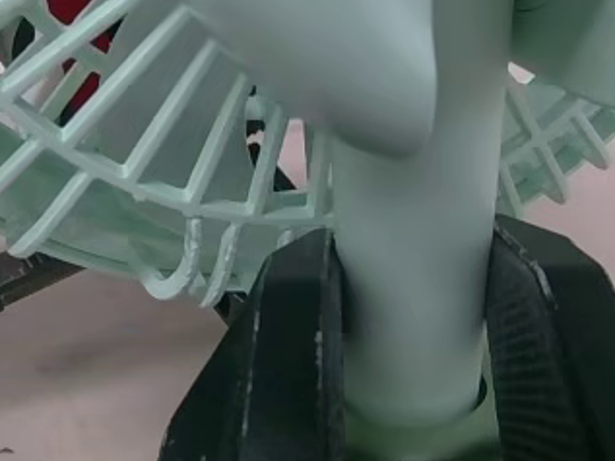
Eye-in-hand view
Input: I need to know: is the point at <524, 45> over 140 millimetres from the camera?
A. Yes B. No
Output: B. No
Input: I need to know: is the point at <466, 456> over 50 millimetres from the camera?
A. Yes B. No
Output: A. Yes
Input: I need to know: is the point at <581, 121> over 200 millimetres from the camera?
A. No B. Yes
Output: A. No
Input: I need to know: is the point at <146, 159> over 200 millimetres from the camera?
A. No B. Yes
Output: A. No
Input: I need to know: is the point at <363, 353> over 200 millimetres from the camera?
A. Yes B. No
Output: B. No
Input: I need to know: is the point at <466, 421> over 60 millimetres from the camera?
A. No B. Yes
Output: B. Yes
